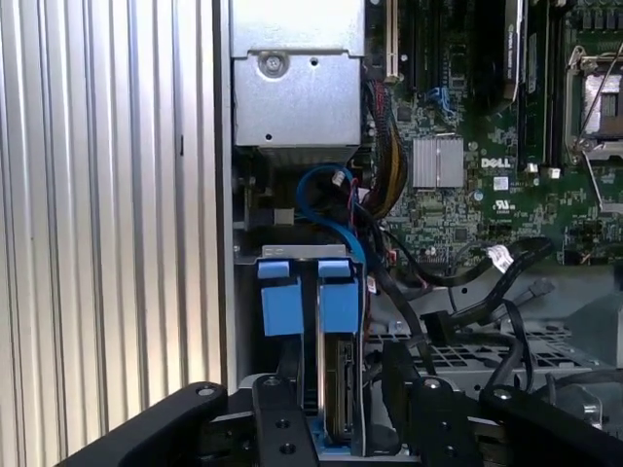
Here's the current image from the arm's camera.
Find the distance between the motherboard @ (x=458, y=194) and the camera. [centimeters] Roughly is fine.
Roughly 34 cm from the viewpoint.

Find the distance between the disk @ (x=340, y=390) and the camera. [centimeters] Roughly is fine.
Roughly 21 cm from the viewpoint.

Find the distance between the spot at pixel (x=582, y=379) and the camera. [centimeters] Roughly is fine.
Roughly 24 cm from the viewpoint.

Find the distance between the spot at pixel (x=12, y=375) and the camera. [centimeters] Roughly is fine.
Roughly 37 cm from the viewpoint.

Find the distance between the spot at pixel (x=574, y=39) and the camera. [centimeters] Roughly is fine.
Roughly 33 cm from the viewpoint.

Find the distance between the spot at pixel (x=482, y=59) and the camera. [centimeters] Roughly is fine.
Roughly 30 cm from the viewpoint.

